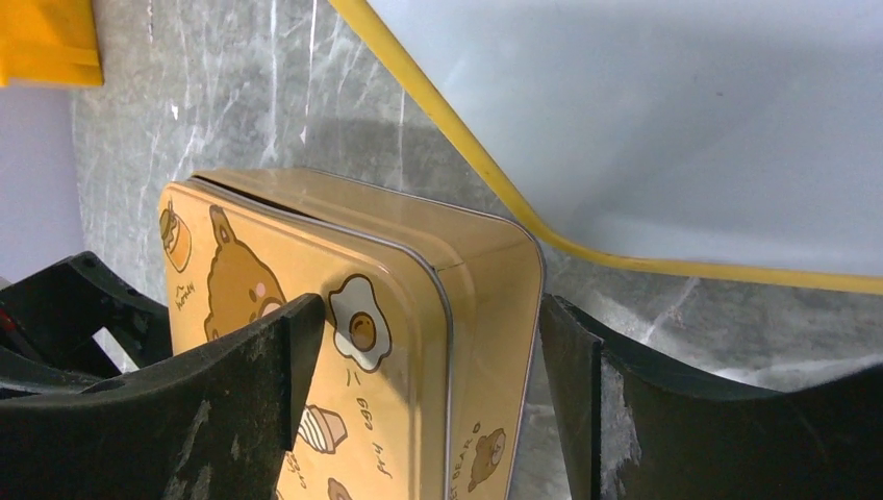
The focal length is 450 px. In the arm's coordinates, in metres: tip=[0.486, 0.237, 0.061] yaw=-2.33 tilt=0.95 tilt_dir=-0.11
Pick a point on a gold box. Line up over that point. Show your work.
Gold box: pixel (421, 268)
Spot straight below the gripper: (432, 304)
Offset right in the picture ≈ 0.008 m, ignoring height (the point only appears left of the landing spot because of the viewpoint)
Offset up in the picture ≈ 0.016 m
Picture right, in the arm's axes = (cos(yaw), sin(yaw)) = (cos(-2.33), sin(-2.33)) = (-0.688, -0.725)
Picture up, in the arm's axes = (-sin(yaw), cos(yaw)) = (0.725, -0.688)
Move = offset right × picture right + offset up × picture up = 0.008 × (-0.688, -0.725) + 0.016 × (0.725, -0.688) = (0.006, -0.017) m
Target = tip + move = (0.486, 0.237) + (0.006, -0.017) = (0.492, 0.220) m
Length of the move = √(0.006² + (-0.017)²) = 0.018 m
Lined up before moving (within 0.02 m)? 0.018 < 0.02, so yes
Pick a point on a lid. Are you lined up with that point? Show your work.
Lid: pixel (676, 145)
Spot straight below the gripper: (432, 304)
Offset right in the picture ≈ 0.076 m
Offset up in the picture ≈ 0.048 m
Picture right, in the arm's axes = (cos(yaw), sin(yaw)) = (cos(-2.33), sin(-2.33)) = (-0.688, -0.725)
Picture up, in the arm's axes = (-sin(yaw), cos(yaw)) = (0.725, -0.688)
Move = offset right × picture right + offset up × picture up = 0.076 × (-0.688, -0.725) + 0.048 × (0.725, -0.688) = (-0.017, -0.088) m
Target = tip + move = (0.486, 0.237) + (-0.017, -0.088) = (0.469, 0.149) m
Length of the move = √((-0.017)² + (-0.088)²) = 0.090 m
Lined up (within 0.02 m)? 0.090 ≥ 0.02, so no
